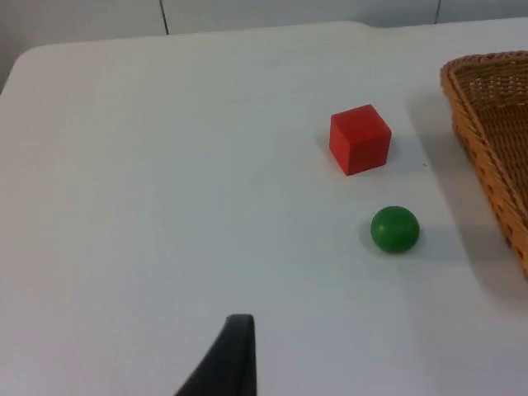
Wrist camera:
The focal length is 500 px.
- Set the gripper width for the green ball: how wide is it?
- 0.043 metres
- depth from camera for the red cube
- 0.513 metres
